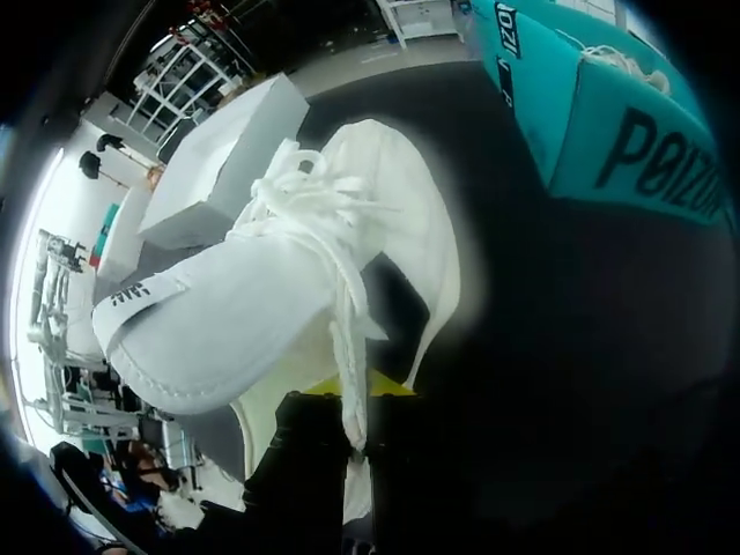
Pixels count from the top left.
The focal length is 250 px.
What's farther from the viewpoint: pixel (x=530, y=330) or pixel (x=224, y=117)? Answer: Measured from the camera, the farther of pixel (x=530, y=330) and pixel (x=224, y=117) is pixel (x=224, y=117).
Can you tell how far pixel (x=556, y=195) is from the camera? Round it. Answer: Looking through the camera, pixel (x=556, y=195) is about 18 centimeters away.
If you measured straight from pixel (x=224, y=117) to pixel (x=539, y=148) with a ruler, what would you get? Round it. Answer: In the real scene, pixel (x=224, y=117) and pixel (x=539, y=148) are separated by 56 centimeters, point to point.
Distance from camera: which is greater, pixel (x=539, y=148) or pixel (x=184, y=177)? Answer: Between pixel (x=539, y=148) and pixel (x=184, y=177), the greater distance from the camera belongs to pixel (x=184, y=177).
For this image, determine the depth of pixel (x=542, y=155). Round it. Answer: From where the picture was taken, pixel (x=542, y=155) is about 17 centimeters away.
If I'm looking through this camera, how far away is pixel (x=475, y=172)? Round it. Answer: Relative to the camera, pixel (x=475, y=172) sits at a depth of 22 centimeters.
How far from pixel (x=184, y=177) is pixel (x=542, y=155)? Round it. Answer: The distance separating pixel (x=542, y=155) and pixel (x=184, y=177) is roughly 68 centimeters.
